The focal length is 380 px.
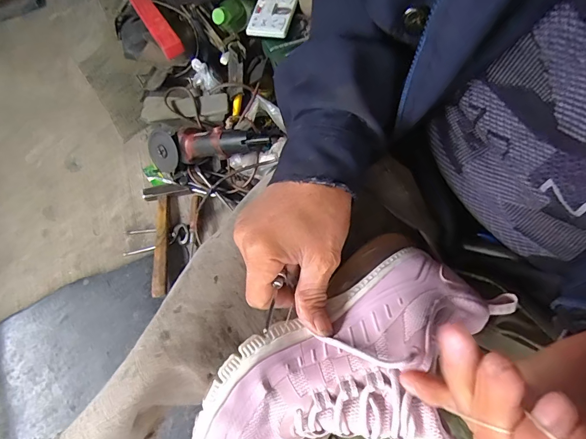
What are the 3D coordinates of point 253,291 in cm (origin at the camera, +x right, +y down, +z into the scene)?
(-3.0, 5.3, 27.7)

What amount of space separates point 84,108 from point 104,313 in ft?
1.57

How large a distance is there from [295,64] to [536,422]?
0.28m

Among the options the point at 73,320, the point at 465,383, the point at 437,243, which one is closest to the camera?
the point at 465,383

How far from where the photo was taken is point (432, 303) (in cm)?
26.5

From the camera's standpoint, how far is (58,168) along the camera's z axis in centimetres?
81.2

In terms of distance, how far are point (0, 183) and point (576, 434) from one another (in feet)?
3.36

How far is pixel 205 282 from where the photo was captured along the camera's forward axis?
32.3cm

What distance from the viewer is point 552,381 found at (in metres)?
0.21

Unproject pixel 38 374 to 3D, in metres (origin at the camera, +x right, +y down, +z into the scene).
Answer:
(-0.481, 0.293, 0.677)

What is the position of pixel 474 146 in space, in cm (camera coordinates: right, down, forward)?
(13.1, -5.3, 28.9)

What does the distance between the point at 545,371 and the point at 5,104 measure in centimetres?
107.4

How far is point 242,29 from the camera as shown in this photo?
2.448ft

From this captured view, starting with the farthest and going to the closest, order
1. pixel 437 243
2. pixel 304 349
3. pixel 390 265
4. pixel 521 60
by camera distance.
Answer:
pixel 437 243, pixel 390 265, pixel 304 349, pixel 521 60

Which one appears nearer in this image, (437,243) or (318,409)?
(318,409)

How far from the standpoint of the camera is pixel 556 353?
0.745ft

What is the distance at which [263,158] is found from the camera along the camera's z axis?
760mm

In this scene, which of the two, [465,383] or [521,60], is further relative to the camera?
[521,60]

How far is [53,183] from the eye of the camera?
0.80 metres

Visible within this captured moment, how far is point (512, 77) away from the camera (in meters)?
0.23

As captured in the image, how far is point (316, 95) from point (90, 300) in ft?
2.17

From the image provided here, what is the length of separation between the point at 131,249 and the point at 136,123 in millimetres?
303

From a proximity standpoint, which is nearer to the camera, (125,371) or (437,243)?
(125,371)
